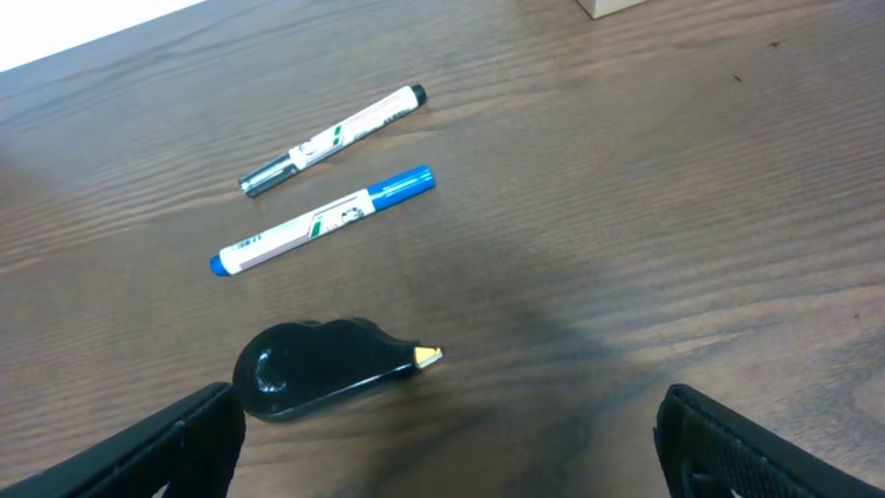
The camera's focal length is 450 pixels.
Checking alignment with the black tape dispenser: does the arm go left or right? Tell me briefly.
Left!
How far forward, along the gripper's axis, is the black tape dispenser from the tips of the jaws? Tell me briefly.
Roughly 8.8 cm.
